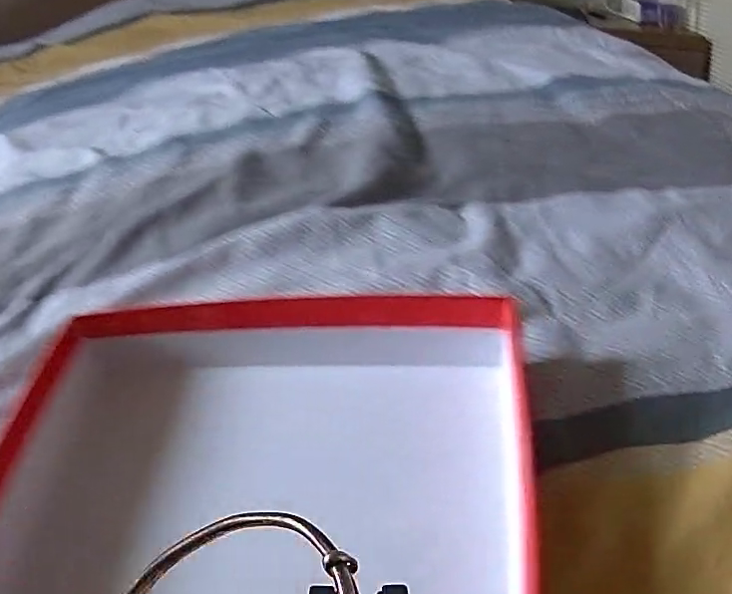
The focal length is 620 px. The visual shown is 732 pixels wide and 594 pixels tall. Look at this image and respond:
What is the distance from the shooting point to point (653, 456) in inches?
8.32

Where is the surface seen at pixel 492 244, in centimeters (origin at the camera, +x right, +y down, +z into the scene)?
(6.9, -3.1, 33.9)

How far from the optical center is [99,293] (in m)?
0.363

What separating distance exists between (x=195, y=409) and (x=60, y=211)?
329 mm

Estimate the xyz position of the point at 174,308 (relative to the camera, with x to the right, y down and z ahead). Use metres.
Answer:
(-0.085, 0.003, 0.266)

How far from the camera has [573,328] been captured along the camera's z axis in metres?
0.276

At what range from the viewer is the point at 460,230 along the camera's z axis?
0.354 m

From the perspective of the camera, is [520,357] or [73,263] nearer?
[520,357]

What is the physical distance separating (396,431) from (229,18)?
1233 mm

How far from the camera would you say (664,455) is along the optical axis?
21.1 centimetres

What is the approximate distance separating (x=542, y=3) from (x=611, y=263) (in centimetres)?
174.4

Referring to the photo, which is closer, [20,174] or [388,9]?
[20,174]

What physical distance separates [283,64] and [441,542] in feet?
2.404

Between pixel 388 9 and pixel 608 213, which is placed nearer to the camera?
pixel 608 213

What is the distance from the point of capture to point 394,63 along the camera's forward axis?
2.394ft

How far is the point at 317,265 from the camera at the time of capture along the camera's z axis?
337mm

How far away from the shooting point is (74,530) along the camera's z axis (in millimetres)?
221

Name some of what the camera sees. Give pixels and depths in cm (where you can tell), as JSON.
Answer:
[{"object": "thin silver bangle", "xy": [234, 529]}, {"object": "red box", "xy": [292, 310], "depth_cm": 26.5}]
